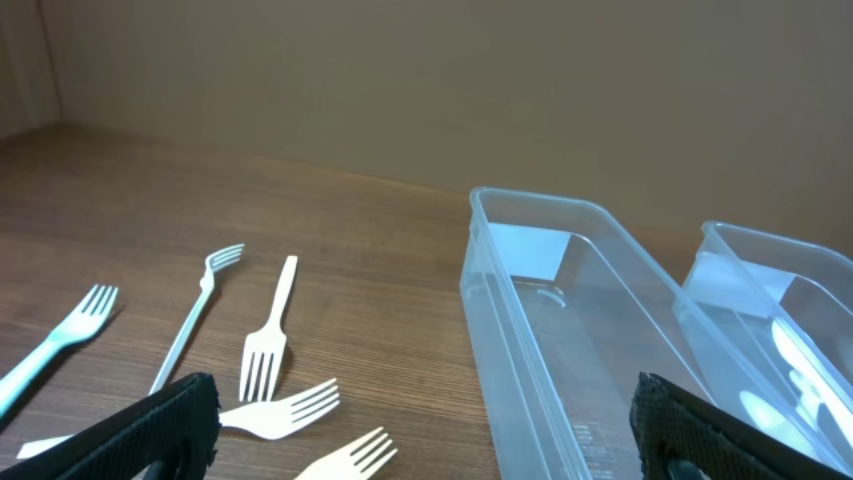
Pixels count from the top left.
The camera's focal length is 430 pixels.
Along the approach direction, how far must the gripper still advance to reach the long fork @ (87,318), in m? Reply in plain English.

The along-axis distance from the fingertips to the long fork @ (87,318) works out to 0.18 m.

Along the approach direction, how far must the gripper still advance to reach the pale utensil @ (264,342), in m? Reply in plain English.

The along-axis distance from the fingertips to the pale utensil @ (264,342) works out to 0.18 m.

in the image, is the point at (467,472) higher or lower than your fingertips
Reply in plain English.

The point at (467,472) is lower in the image.

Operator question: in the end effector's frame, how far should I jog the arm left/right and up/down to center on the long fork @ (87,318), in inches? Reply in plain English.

The alignment correction needed for the long fork @ (87,318) in the tool frame is 10 in left and 4 in down.

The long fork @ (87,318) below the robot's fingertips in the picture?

No.

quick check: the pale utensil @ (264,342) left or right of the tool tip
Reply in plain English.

With the gripper as reference, the pale utensil @ (264,342) sits to the left.

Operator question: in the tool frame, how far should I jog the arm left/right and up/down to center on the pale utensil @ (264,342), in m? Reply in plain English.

The in-plane displacement from the gripper axis to the pale utensil @ (264,342) amounts to 0.12 m left and 0.13 m down.

